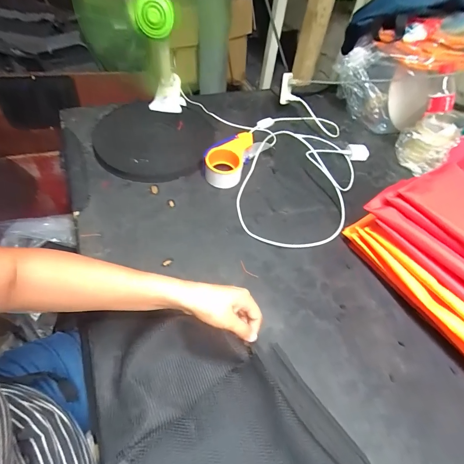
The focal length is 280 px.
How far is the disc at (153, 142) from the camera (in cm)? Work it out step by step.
Opposite edges: (93, 129), (213, 143)
Physical span ~ 29.5 cm
Apparent span = sqrt((213 - 93)**2 + (143 - 129)**2) = 121 px
Distance from the camera = focal length * physical span / apparent span = 280 * 29.5 / 121 = 68.3 cm
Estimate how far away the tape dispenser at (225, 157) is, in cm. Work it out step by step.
Opposite edges: (244, 131), (223, 189)
Physical span ~ 14.0 cm
Apparent span = sqrt((244 - 223)**2 + (189 - 131)**2) = 62 px
Distance from the camera = focal length * physical span / apparent span = 280 * 14.0 / 62 = 63.2 cm
